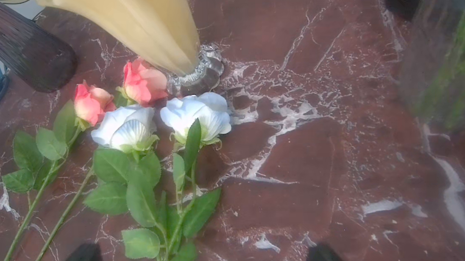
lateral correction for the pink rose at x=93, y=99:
16.5 centimetres left
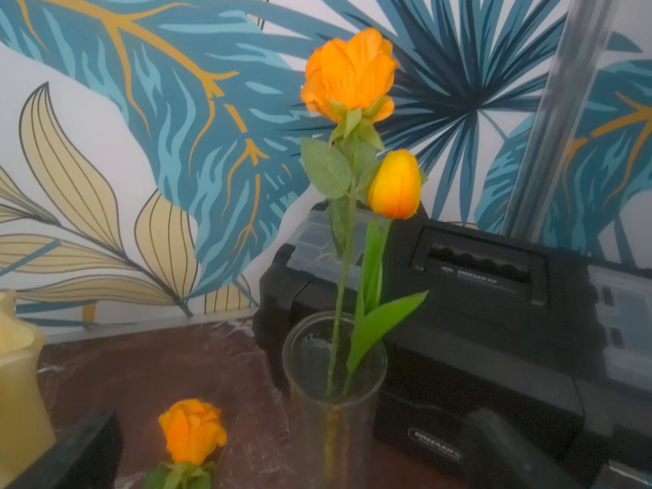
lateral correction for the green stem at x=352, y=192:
4.6 centimetres right
